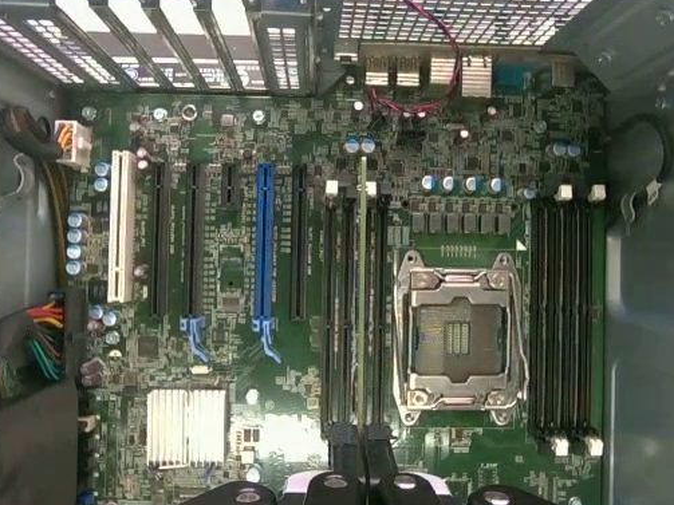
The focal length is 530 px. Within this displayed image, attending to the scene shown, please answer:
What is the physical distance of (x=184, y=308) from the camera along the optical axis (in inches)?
11.89

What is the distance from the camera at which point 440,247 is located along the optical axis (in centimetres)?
31.6

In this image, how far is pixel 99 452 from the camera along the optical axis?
306 millimetres

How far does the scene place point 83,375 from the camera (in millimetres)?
296

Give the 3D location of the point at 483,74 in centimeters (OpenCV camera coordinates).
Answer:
(8.1, -9.8, 28.9)

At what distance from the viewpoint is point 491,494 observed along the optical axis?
95mm

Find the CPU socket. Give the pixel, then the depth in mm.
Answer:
(460, 336), 314 mm

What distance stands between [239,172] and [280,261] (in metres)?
0.058

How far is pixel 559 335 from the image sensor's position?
0.317m

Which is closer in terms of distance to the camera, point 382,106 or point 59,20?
point 59,20

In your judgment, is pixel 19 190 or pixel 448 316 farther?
pixel 448 316

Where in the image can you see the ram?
(362, 280)

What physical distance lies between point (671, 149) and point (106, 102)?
0.311 metres

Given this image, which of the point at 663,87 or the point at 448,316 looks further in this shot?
the point at 448,316

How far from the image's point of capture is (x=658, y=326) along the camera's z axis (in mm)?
276

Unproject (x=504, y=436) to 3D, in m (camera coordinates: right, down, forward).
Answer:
(0.100, 0.110, 0.317)

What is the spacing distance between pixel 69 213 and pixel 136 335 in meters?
0.082

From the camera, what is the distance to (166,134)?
0.310m

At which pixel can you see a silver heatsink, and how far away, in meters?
[186, 425], 0.301 meters

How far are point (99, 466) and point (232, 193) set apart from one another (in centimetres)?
17.7
